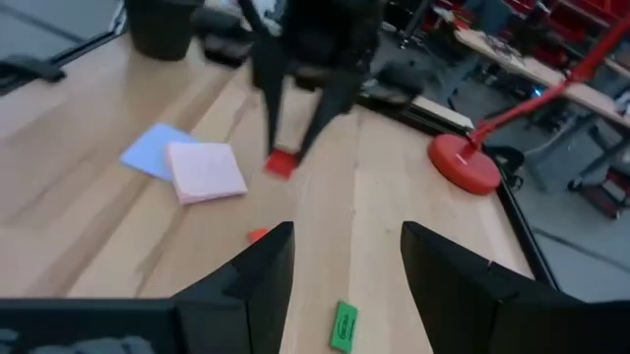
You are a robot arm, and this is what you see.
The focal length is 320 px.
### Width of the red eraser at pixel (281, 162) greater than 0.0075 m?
yes

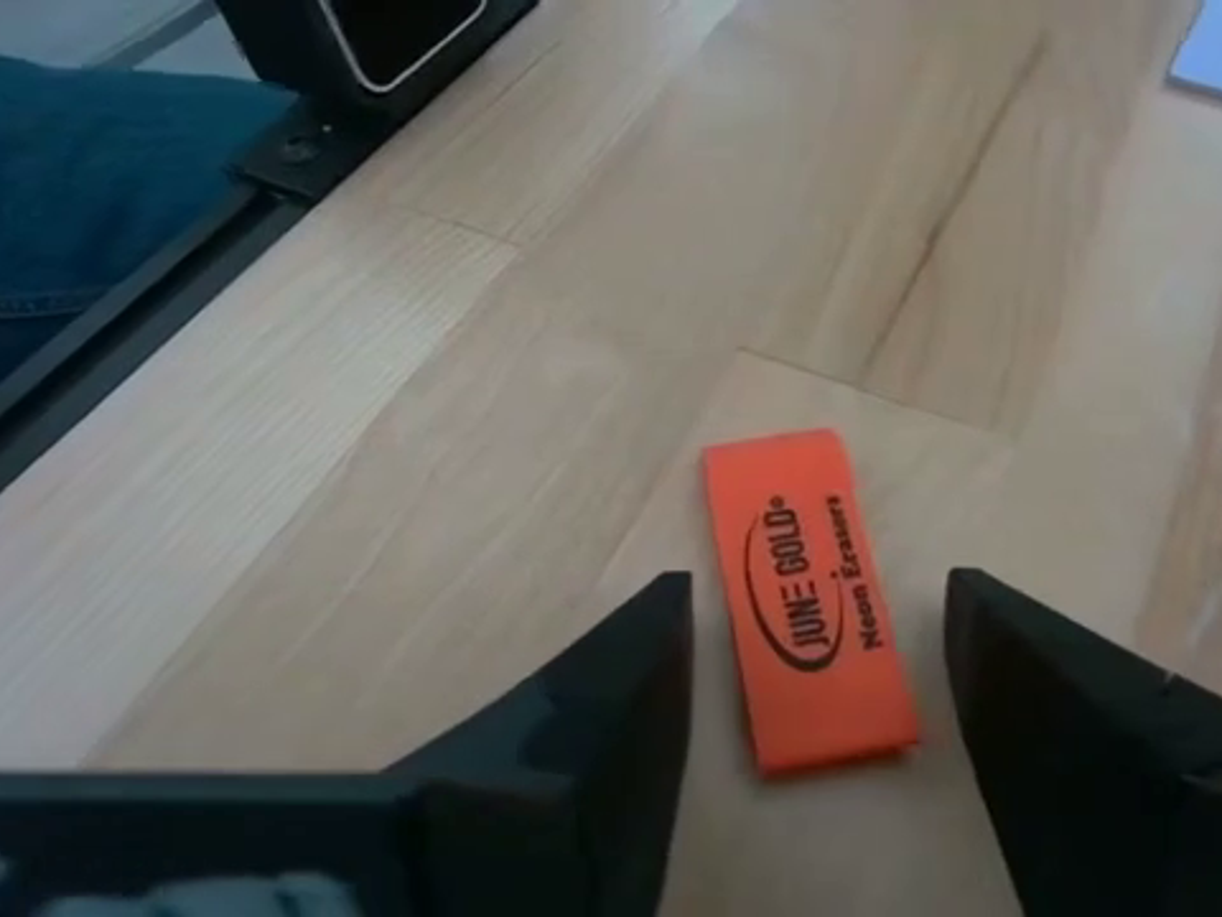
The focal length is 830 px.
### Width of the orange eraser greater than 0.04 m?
no

